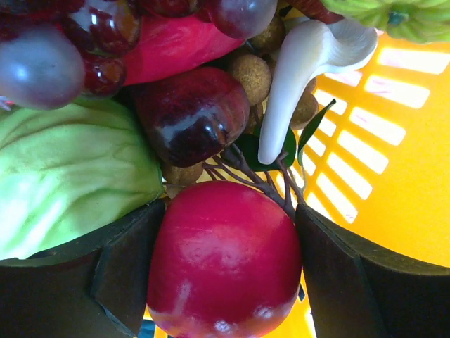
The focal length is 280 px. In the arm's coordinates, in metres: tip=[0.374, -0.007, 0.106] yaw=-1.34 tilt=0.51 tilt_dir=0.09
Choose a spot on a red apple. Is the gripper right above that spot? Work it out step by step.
Red apple: at (226, 267)
Where the gripper would land: (227, 205)
Gap right in the picture ≈ -0.004 m
Gap up in the picture ≈ 0.003 m
Picture right, in the arm's axes = (cos(yaw), sin(yaw)) = (cos(-1.34), sin(-1.34)) = (0.229, -0.973)
Picture up, in the arm's axes = (-sin(yaw), cos(yaw)) = (0.973, 0.229)
Move = gap right × picture right + gap up × picture up = -0.004 × (0.229, -0.973) + 0.003 × (0.973, 0.229) = (0.002, 0.005) m
New position = tip + move = (0.374, -0.007) + (0.002, 0.005) = (0.376, -0.002) m
Distance to move = √(0.002² + 0.005²) = 0.005 m
Lined up (within 0.02 m)? 0.005 < 0.02, so yes
